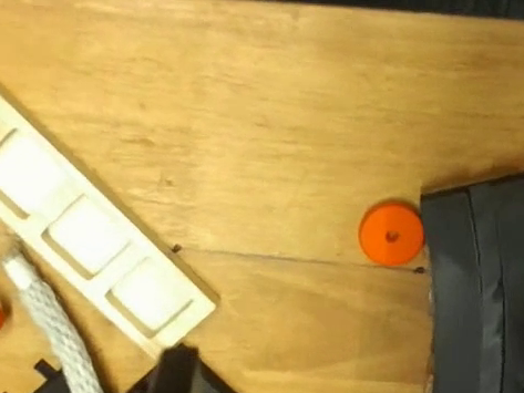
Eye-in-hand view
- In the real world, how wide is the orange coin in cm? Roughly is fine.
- 4 centimeters.
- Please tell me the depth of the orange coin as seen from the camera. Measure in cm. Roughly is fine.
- 47 centimeters.
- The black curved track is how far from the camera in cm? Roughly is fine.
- 46 centimeters.
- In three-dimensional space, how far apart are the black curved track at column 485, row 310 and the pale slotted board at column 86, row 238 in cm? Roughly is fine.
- 23 centimeters.
